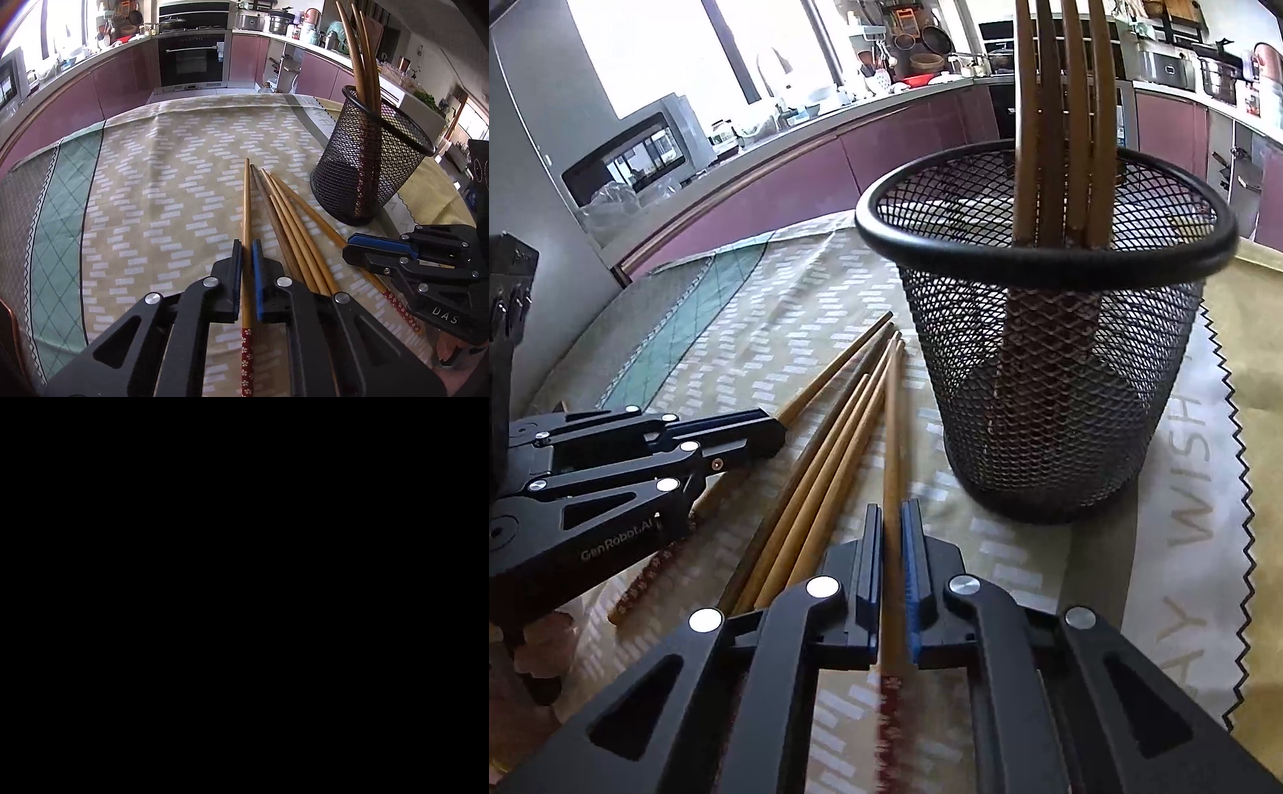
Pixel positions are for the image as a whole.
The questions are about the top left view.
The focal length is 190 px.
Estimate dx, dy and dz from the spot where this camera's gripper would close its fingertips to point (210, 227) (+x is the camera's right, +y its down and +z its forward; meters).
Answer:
(-0.026, -0.013, 0.007)

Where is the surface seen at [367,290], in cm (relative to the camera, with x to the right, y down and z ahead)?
(9.8, 7.5, 11.4)

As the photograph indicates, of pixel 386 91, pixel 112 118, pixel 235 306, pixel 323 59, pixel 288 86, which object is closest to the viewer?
pixel 235 306

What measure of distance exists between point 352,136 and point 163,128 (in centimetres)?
19.4

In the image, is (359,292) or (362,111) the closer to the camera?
(362,111)

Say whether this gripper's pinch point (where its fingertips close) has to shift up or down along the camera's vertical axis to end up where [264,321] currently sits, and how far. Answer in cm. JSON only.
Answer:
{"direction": "down", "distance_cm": 1.8}

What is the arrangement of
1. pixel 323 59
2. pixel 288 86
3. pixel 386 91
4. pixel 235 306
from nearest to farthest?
pixel 235 306 < pixel 386 91 < pixel 323 59 < pixel 288 86

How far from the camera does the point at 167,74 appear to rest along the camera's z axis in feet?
5.678

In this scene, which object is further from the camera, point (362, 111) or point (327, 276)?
point (327, 276)

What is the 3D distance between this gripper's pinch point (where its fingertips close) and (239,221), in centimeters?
2.2

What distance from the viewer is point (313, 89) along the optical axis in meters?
1.014

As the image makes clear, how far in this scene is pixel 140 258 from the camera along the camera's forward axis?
0.115 meters

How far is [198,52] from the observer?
1.601 metres

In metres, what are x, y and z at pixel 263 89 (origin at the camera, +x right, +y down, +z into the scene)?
(0.165, -0.975, 1.490)

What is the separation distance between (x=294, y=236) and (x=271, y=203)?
0.035m

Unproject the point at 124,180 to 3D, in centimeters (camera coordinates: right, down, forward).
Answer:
(-11.6, -1.7, 15.3)

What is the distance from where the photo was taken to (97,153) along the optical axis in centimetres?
17.0

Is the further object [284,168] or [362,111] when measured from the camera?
[284,168]

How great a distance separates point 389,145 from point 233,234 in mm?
126

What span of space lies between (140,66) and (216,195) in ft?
6.351

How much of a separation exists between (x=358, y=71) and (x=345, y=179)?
9.7cm

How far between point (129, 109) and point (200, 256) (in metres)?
1.536

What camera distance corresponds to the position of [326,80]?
0.842m

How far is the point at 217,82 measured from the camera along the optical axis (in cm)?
197.5

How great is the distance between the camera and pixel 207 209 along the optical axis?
0.482 feet

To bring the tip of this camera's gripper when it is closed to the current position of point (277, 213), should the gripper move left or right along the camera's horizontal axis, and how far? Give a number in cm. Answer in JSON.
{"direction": "right", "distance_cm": 2.6}

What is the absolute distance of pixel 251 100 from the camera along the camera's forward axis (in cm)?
24.9
